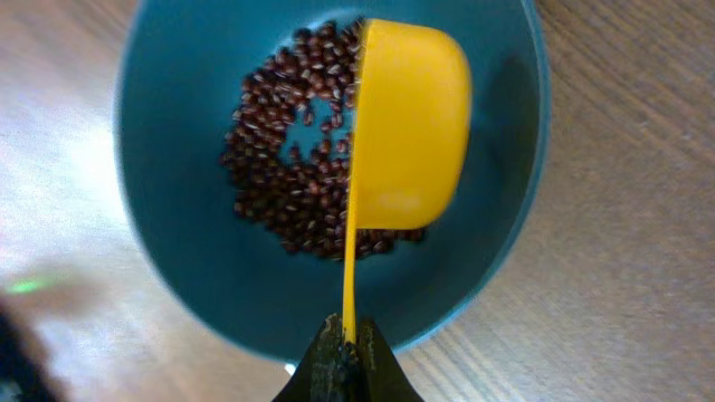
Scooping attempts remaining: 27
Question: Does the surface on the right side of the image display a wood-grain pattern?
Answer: Yes, it does.

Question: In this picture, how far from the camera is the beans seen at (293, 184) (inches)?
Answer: 7.5

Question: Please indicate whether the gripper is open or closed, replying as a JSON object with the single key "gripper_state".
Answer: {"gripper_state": "closed"}

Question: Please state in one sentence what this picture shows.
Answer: A black gripper holds a yellow scoop over a teal bowl containing small, dark brown, bean-like pieces on a wood-grained surface.

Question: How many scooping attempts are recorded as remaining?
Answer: There are 27 scooping attempts remaining.

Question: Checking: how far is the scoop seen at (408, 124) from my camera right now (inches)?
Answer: 4.6

